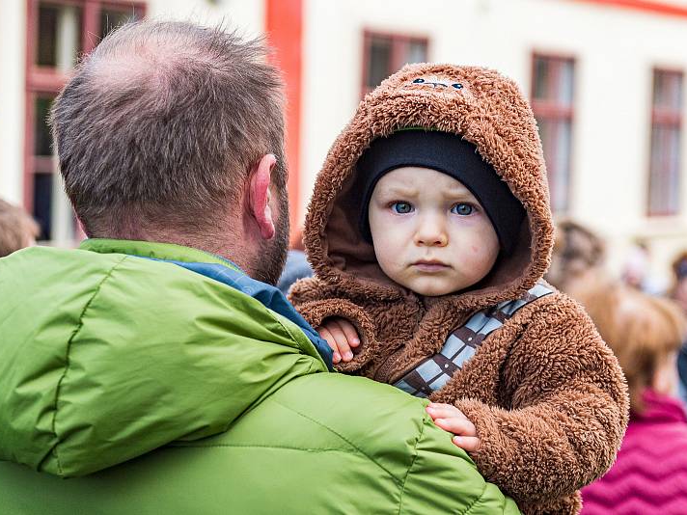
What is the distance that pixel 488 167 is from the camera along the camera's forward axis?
1.81m

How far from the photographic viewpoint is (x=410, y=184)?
1.83 metres

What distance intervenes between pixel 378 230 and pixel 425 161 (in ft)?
0.60

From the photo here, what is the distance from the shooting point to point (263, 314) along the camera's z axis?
1431 mm

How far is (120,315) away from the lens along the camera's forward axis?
4.29ft

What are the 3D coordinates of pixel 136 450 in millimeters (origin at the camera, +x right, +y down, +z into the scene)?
(-267, 250, 1326)

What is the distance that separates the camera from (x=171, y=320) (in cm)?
132

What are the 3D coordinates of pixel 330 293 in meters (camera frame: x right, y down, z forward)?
(-0.03, 0.07, 2.01)

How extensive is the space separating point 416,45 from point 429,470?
11447mm

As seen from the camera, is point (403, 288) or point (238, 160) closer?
point (238, 160)

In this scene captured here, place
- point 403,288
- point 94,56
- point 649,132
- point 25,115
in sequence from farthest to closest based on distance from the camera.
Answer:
point 649,132, point 25,115, point 403,288, point 94,56

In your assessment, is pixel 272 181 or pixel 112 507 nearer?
pixel 112 507

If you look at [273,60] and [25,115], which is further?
[25,115]

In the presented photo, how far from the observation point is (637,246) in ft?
37.2

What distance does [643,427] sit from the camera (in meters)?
2.88

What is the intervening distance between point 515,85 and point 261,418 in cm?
84

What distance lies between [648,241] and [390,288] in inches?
532

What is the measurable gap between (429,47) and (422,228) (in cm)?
1093

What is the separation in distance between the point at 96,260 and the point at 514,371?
77cm

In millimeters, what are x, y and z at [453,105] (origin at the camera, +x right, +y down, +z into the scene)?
(191, -262, 1776)

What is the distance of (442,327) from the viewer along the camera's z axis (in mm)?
1867

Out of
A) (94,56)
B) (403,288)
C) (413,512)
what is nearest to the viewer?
(413,512)

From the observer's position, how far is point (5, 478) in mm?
1476
